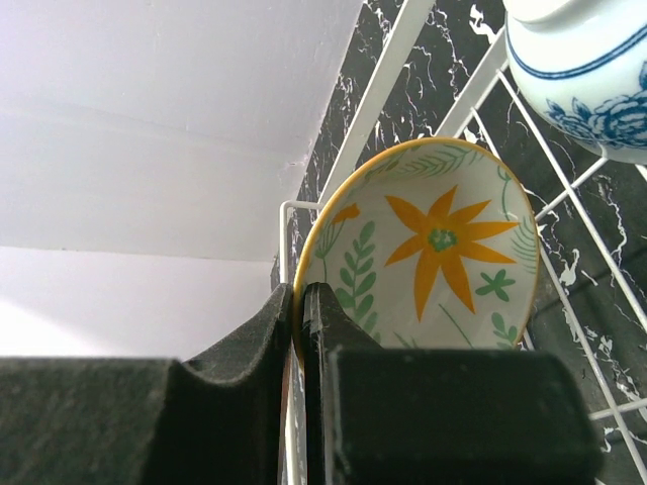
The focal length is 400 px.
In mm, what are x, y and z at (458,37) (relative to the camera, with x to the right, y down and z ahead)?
(112, -175, 330)

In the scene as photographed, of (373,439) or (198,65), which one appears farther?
(198,65)

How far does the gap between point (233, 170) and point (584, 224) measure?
0.704 metres

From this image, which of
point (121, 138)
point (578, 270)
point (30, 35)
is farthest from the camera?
point (121, 138)

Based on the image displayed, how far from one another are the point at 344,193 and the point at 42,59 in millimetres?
681

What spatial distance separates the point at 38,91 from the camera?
2.102 ft

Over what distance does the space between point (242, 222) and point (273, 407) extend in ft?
2.911

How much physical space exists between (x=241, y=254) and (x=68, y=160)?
446 mm

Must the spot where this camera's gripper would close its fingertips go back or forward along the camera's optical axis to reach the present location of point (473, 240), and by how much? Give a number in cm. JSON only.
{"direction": "forward", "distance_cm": 3.8}

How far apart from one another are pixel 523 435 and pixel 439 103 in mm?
361

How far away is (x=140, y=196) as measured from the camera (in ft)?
2.815

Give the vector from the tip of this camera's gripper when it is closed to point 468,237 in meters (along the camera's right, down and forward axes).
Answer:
(0.076, -0.021, 0.038)

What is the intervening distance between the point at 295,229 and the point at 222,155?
0.690 feet

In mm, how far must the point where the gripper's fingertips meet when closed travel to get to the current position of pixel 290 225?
751

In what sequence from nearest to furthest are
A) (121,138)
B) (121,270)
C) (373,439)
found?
(373,439), (121,138), (121,270)

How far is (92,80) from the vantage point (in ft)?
2.075

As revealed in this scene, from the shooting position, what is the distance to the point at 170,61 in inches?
24.35

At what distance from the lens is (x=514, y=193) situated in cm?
16.9

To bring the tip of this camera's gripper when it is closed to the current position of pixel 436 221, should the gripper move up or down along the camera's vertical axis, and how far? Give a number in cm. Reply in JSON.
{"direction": "up", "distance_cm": 2.8}

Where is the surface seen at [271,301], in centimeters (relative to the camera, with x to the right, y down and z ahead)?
(-1.6, 1.7, 12.0)

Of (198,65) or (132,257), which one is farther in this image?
(132,257)

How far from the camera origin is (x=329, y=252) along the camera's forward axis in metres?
0.171

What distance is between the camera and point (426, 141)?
150 millimetres

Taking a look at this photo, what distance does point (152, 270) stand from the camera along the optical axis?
100.4cm

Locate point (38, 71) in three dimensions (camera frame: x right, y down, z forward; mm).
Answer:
(-444, -272, 612)

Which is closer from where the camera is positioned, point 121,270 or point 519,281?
point 519,281

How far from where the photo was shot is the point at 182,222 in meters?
0.937
